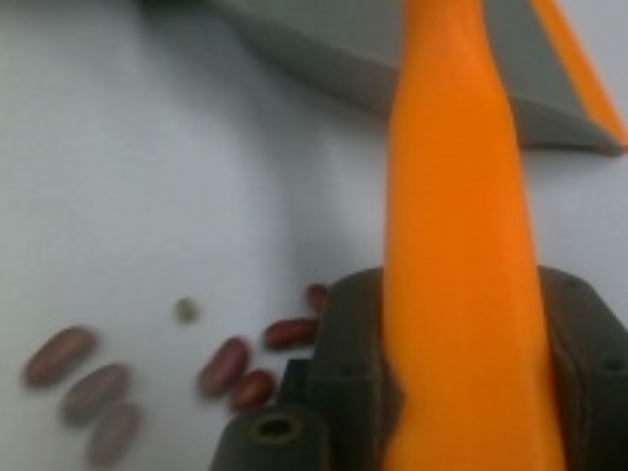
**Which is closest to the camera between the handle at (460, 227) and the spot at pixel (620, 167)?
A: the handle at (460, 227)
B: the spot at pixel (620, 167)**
A: the handle at (460, 227)

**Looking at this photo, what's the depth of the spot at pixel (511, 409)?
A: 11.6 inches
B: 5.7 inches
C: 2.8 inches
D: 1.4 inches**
C: 2.8 inches

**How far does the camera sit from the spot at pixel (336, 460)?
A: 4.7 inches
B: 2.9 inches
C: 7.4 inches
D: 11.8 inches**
B: 2.9 inches

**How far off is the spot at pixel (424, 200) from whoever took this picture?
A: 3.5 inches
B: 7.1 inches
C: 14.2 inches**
A: 3.5 inches

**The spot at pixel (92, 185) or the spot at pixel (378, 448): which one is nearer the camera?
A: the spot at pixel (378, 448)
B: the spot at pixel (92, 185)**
A: the spot at pixel (378, 448)

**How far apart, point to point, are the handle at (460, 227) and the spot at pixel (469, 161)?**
0.4 inches

